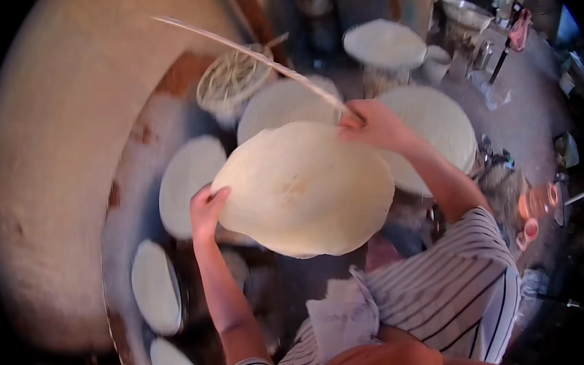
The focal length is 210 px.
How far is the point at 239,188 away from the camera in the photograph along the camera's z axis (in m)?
0.385

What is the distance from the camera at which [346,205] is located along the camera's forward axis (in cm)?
41.7

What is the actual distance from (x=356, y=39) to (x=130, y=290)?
1544 millimetres

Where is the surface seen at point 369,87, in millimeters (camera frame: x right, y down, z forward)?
(378, -472, 912)

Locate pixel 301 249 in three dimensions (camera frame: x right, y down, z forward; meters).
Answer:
(0.025, 0.172, 0.515)

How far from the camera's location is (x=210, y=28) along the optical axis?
0.959 m

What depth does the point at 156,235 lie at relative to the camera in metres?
0.910

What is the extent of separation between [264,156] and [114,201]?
900mm

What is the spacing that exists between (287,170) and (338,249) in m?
0.271

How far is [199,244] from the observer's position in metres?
0.353

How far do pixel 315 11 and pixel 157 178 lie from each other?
185.0cm

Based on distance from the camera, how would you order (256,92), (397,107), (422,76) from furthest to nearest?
(422,76)
(256,92)
(397,107)

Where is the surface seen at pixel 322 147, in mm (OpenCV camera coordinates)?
(48, -56, 331)

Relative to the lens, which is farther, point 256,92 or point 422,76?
point 422,76

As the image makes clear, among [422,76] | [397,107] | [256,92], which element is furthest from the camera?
[422,76]

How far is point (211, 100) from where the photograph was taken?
856mm

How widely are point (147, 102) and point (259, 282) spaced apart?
1.130 meters

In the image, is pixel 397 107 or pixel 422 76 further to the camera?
pixel 422 76

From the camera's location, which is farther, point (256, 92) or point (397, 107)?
point (256, 92)

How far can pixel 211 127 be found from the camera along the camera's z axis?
112.7 cm

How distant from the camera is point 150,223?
900 millimetres

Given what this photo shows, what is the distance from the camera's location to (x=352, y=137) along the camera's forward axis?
310mm

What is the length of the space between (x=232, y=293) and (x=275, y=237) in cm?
18.2
